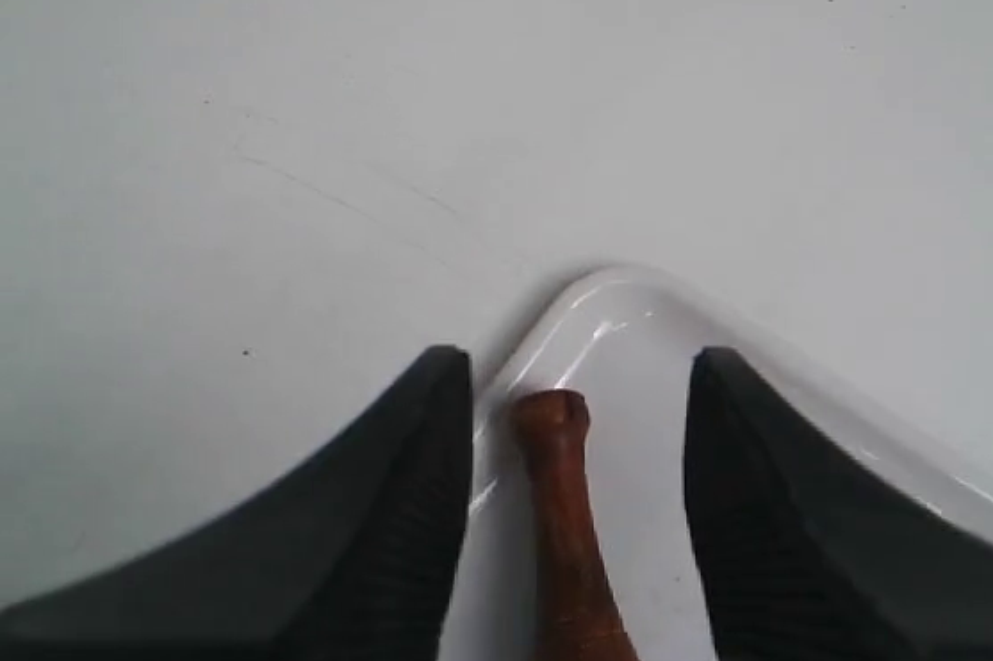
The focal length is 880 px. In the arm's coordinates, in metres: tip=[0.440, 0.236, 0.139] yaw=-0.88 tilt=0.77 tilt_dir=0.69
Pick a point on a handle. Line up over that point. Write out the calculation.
Handle: at (583, 638)
Going straight down, the gripper lands at: (564, 528)
Offset right in the picture ≈ 0.005 m
Offset up in the picture ≈ -0.027 m
Picture right, in the arm's axes = (cos(yaw), sin(yaw)) = (cos(-0.88), sin(-0.88)) = (0.637, -0.771)
Picture up, in the arm's axes = (-sin(yaw), cos(yaw)) = (0.771, 0.637)
Move = offset right × picture right + offset up × picture up = 0.005 × (0.637, -0.771) + (-0.027) × (0.771, 0.637) = (-0.018, -0.021) m
Target = tip + move = (0.440, 0.236) + (-0.018, -0.021) = (0.422, 0.215) m
Distance to move = √((-0.018)² + (-0.021)²) = 0.028 m
Lined up before the move (within 0.02 m)? 0.028 ≥ 0.02, so no
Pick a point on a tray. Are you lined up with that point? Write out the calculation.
Tray: at (619, 339)
Going straight down, the gripper lands at: (564, 528)
Offset right in the picture ≈ 0.018 m
Offset up in the picture ≈ 0.061 m
Picture right, in the arm's axes = (cos(yaw), sin(yaw)) = (cos(-0.88), sin(-0.88)) = (0.637, -0.771)
Picture up, in the arm's axes = (-sin(yaw), cos(yaw)) = (0.771, 0.637)
Move = offset right × picture right + offset up × picture up = 0.018 × (0.637, -0.771) + 0.061 × (0.771, 0.637) = (0.058, 0.025) m
Target = tip + move = (0.440, 0.236) + (0.058, 0.025) = (0.498, 0.261) m
Distance to move = √(0.058² + 0.025²) = 0.063 m
Lined up (within 0.02 m)? 0.063 ≥ 0.02, so no
